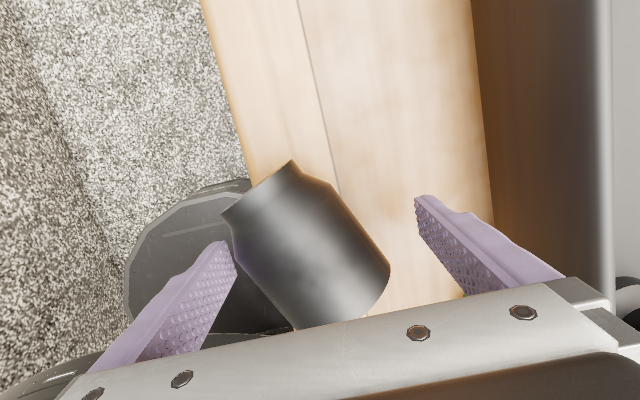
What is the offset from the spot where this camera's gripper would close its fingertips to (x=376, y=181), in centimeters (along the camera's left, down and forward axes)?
(-3.8, -3.5, 3.3)

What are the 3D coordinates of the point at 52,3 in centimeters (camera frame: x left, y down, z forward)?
(74.5, -54.7, 87.8)

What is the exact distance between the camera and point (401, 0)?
19.1cm

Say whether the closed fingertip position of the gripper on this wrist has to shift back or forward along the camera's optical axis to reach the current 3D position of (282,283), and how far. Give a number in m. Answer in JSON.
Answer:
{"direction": "back", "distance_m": 0.025}

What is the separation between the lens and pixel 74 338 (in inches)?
33.19

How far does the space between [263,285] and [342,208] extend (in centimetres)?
5.9

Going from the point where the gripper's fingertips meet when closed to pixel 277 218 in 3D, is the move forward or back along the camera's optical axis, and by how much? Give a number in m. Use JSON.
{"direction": "back", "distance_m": 0.030}

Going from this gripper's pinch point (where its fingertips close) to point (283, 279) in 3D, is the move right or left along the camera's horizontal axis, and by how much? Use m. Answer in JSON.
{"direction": "left", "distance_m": 0.020}

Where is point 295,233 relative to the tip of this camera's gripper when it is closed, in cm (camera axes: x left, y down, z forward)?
(1.3, -0.6, -3.2)

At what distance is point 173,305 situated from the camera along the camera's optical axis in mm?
123

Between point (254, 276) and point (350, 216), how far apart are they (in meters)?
0.061

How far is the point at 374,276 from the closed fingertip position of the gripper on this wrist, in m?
0.037

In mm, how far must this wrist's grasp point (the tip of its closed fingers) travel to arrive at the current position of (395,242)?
69

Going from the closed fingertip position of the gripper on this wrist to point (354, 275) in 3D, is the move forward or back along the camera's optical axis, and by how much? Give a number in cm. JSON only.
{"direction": "back", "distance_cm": 2.2}

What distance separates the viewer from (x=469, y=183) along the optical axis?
218mm

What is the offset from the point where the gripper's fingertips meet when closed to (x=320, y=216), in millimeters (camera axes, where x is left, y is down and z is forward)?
(1, -14, -26)

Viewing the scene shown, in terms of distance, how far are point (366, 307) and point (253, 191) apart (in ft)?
0.272

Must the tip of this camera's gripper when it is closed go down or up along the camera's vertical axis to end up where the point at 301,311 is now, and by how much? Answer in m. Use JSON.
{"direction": "down", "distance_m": 0.036}

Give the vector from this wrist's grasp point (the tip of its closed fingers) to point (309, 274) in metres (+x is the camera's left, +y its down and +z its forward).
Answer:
(0.007, 0.015, -0.028)

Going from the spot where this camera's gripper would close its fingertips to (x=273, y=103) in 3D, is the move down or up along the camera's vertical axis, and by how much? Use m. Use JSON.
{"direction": "up", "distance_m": 0.084}
